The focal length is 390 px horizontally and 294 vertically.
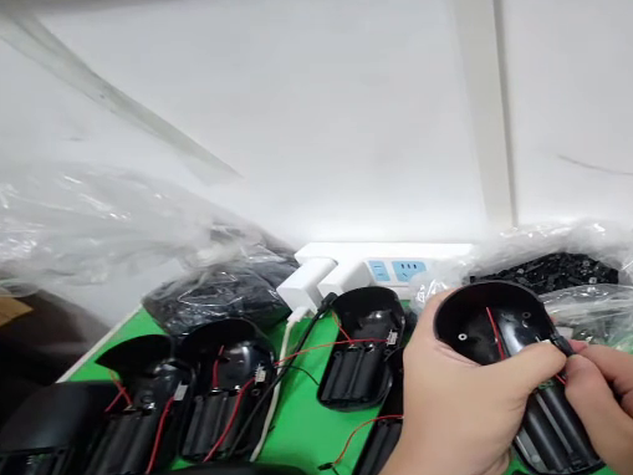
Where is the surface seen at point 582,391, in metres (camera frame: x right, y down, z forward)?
(0.110, 0.089, 0.137)

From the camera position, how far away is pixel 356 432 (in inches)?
10.27

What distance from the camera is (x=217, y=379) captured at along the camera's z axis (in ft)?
1.23

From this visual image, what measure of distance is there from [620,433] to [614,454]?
0.01 m

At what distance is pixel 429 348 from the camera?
195mm

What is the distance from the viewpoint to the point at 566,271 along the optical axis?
323 mm

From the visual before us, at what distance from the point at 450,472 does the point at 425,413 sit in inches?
1.42

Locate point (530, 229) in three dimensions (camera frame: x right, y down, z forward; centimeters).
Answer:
(18.0, -1.8, 32.9)

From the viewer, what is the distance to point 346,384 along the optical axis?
30.0 centimetres

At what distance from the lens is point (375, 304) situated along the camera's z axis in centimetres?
37.0

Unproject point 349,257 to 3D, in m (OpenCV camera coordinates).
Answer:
(0.029, 0.025, 0.428)

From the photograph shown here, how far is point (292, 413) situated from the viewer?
0.33m

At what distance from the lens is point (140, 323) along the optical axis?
530 mm

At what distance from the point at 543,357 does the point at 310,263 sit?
304mm

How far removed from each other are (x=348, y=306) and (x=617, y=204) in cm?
27.6

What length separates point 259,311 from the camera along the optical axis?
407 millimetres
